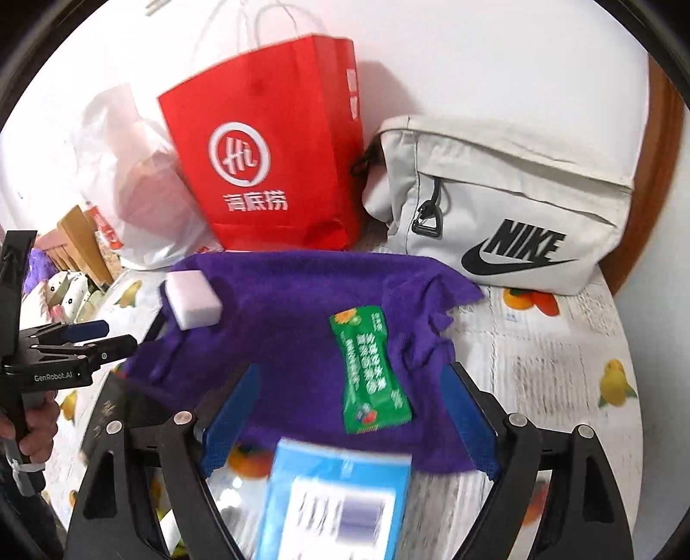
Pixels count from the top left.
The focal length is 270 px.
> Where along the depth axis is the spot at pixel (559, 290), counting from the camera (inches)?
10.3
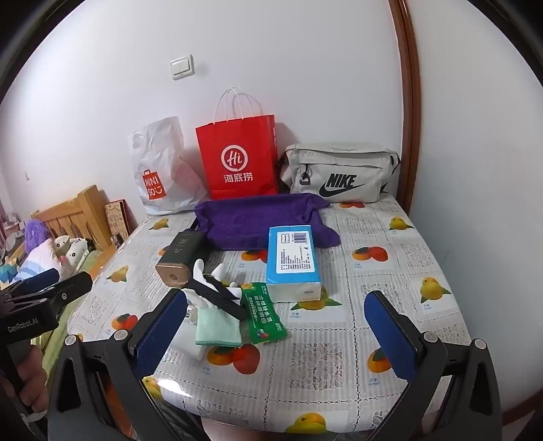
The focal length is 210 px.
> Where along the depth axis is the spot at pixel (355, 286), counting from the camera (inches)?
14.5
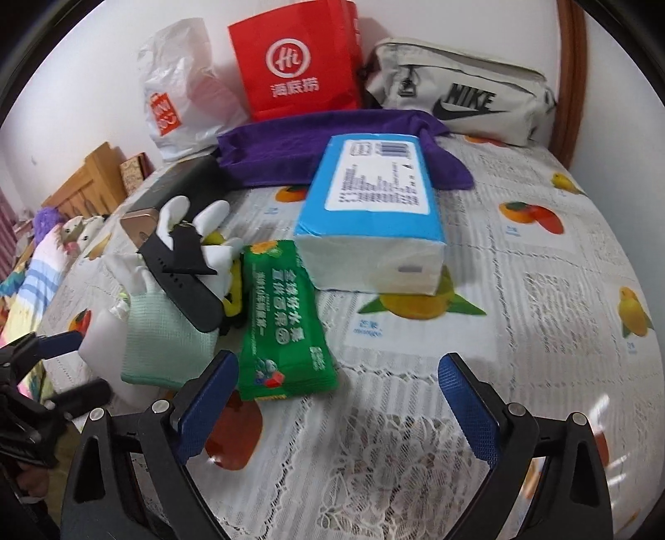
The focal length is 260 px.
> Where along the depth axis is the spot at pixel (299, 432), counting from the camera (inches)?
5.0
